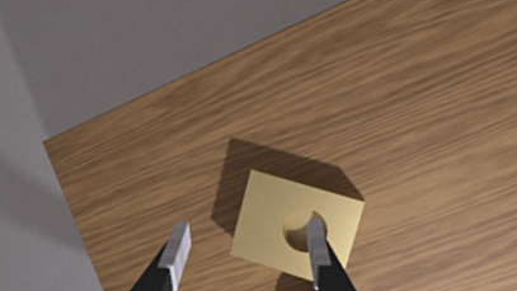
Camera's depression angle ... 78°
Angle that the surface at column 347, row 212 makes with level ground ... 0°
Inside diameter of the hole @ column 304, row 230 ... 5.3 centimeters
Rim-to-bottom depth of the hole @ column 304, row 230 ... 3.0 centimeters
